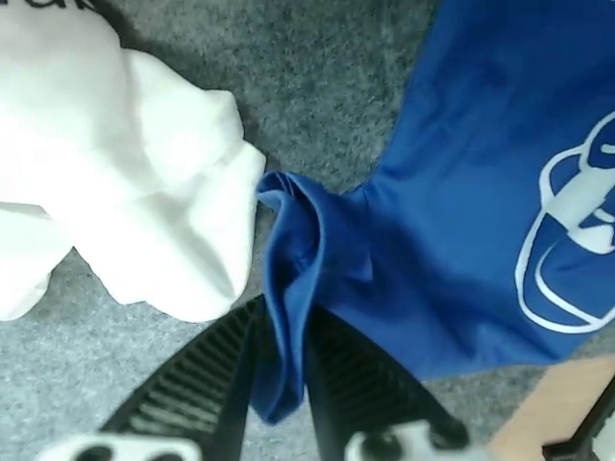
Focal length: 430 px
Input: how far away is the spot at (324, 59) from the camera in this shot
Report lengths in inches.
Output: 6.4 in or so.
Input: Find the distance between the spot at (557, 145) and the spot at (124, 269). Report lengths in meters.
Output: It's about 0.166 m.
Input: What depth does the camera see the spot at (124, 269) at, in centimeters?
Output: The camera is 16.0 cm from the spot at (124, 269).
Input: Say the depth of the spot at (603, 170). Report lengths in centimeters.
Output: Somewhere near 16.1 cm.
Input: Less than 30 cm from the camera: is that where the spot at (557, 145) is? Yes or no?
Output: Yes.
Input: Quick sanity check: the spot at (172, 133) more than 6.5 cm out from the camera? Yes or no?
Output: Yes.
